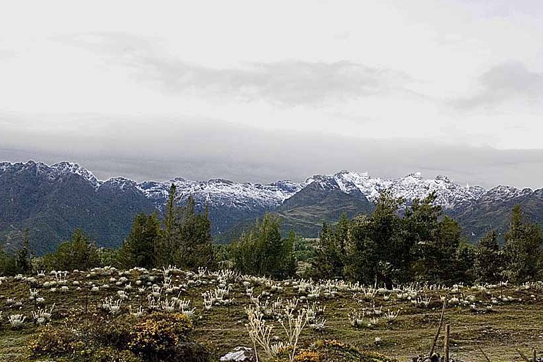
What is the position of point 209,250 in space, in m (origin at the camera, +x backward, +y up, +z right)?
(-45.52, -7.39, -6.54)

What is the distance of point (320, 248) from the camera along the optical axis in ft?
180

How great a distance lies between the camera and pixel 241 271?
47007mm

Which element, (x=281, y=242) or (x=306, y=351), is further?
(x=281, y=242)

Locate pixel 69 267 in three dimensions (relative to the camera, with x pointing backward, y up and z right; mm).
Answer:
(-48460, -9704, -22508)

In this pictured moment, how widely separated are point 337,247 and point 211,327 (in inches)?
1339

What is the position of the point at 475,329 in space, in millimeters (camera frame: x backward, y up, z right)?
(-15197, -5434, 7465)

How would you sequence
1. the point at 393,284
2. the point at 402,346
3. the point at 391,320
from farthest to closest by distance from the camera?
the point at 393,284 > the point at 391,320 > the point at 402,346

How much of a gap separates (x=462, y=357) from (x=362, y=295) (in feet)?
25.3

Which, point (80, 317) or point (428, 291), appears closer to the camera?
point (80, 317)

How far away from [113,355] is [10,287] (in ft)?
40.9

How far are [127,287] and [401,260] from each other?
23.3 metres

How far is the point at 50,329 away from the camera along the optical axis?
439 inches

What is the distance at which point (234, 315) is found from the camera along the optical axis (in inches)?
618

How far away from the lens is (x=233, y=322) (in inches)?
585

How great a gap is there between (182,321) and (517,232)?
4168 cm

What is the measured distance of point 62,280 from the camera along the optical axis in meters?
19.6

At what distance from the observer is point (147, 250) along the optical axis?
149 feet

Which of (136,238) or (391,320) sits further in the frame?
(136,238)

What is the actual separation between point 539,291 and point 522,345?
9.29 metres

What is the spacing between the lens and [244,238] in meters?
48.1

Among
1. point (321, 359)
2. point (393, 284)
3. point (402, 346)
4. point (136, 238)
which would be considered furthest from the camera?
point (136, 238)

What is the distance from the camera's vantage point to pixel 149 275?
21414mm
